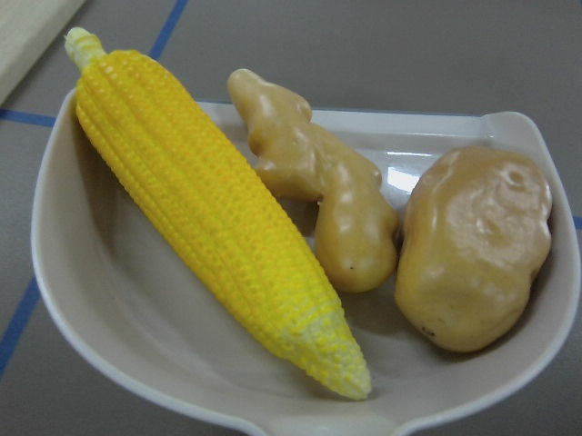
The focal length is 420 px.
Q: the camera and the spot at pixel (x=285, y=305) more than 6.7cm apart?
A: Yes
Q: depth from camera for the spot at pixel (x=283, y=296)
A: Approximately 16.7cm
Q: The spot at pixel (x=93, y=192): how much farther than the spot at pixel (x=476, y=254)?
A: Approximately 5.1cm
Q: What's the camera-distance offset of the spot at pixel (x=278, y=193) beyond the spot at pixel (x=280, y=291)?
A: Approximately 4.5cm
